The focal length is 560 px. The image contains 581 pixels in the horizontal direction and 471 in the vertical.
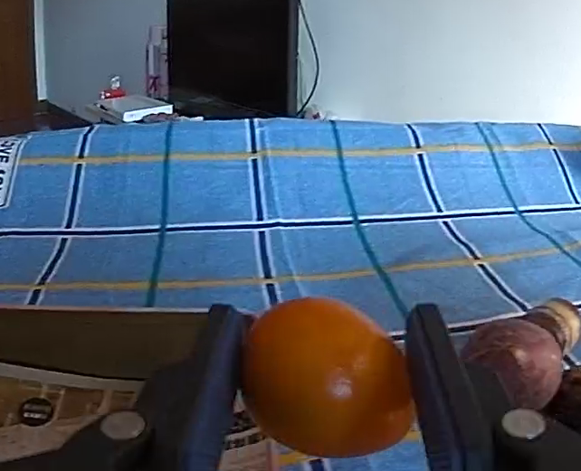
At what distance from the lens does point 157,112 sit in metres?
2.133

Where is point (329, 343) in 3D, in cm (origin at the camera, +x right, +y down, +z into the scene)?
(0.8, 2.2, 11.2)

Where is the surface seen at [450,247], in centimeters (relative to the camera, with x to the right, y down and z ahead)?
(12.2, 1.0, 41.4)

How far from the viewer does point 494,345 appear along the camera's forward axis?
0.758 ft

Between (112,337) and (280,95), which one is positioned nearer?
(112,337)

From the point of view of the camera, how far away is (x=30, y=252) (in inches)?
15.25

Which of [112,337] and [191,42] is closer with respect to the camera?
[112,337]

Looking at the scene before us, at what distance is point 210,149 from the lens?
0.483 metres

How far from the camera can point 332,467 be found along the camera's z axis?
8.69 inches

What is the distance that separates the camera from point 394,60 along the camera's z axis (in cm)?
156.4

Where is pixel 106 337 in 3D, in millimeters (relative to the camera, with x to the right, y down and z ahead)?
(-88, 50, 253)

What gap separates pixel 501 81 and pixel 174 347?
130.8 cm

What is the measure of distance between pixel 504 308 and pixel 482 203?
0.168 meters

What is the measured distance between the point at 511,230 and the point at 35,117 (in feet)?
13.886

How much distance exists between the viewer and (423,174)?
0.494m

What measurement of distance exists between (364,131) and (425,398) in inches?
17.31

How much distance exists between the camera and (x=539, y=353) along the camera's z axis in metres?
0.226

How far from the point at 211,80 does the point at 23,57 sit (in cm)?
275.5

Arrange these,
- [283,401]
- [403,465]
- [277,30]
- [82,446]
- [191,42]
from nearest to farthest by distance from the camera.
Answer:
[82,446] → [283,401] → [403,465] → [277,30] → [191,42]

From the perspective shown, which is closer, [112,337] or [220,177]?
[112,337]

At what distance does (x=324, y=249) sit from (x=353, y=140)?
14.0 centimetres

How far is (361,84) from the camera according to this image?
168.3 cm

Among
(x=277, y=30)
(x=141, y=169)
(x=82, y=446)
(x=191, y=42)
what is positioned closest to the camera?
(x=82, y=446)
